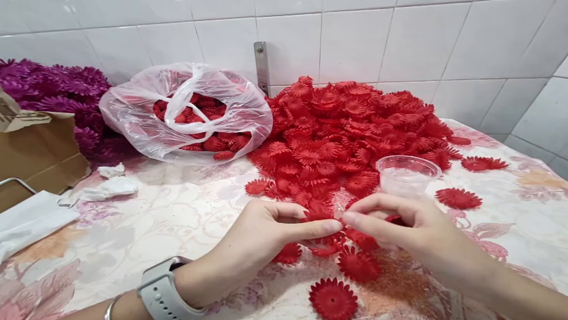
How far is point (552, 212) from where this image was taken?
0.980ft

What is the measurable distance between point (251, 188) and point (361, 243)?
172 mm

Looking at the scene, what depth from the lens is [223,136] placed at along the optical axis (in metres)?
0.435

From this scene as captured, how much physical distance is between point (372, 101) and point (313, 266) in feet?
1.150

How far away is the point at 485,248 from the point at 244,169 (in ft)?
1.094

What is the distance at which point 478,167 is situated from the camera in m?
0.382

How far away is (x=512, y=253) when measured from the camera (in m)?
0.246

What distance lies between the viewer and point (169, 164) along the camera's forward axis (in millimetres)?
427

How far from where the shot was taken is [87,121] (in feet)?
1.393

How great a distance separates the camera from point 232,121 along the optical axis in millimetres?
365

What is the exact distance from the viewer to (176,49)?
20.92 inches

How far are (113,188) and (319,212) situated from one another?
1.067 feet

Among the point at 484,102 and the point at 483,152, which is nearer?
the point at 483,152

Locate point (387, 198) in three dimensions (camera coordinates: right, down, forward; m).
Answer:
(0.095, 0.046, 0.212)

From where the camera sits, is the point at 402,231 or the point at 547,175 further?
the point at 547,175

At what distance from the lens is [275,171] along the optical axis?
1.197 ft

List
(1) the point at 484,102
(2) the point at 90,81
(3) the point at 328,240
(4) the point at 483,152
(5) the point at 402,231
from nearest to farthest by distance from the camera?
1. (5) the point at 402,231
2. (3) the point at 328,240
3. (4) the point at 483,152
4. (2) the point at 90,81
5. (1) the point at 484,102

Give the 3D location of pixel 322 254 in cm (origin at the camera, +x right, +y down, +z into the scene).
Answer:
(3.9, 13.0, 24.6)

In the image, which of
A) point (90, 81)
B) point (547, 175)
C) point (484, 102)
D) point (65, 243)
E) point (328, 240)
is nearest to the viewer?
point (328, 240)

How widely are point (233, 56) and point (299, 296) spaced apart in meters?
0.614

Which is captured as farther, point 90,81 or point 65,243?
point 90,81

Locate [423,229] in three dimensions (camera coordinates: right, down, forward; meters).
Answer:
(0.103, 0.067, 0.175)

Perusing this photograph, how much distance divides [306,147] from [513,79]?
598mm
